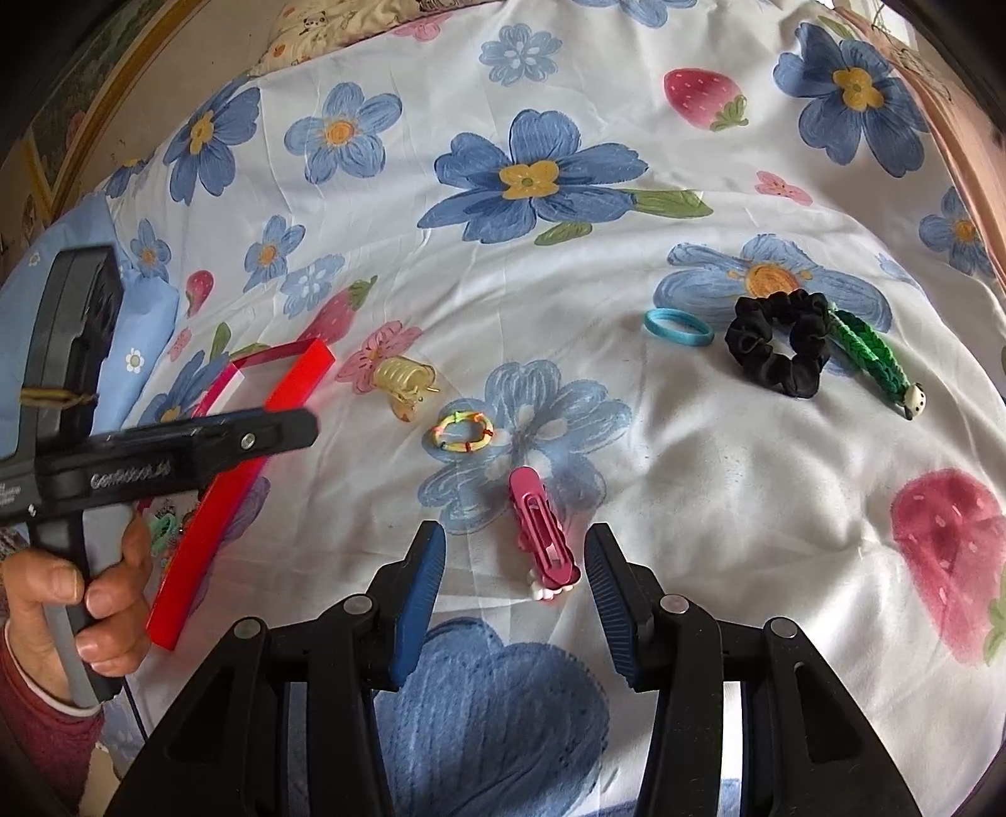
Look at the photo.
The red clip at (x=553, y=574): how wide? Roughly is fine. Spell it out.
two centimetres
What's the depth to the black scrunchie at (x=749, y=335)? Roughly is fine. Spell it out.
seventeen centimetres
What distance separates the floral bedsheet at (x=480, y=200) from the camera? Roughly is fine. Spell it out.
forty-two centimetres
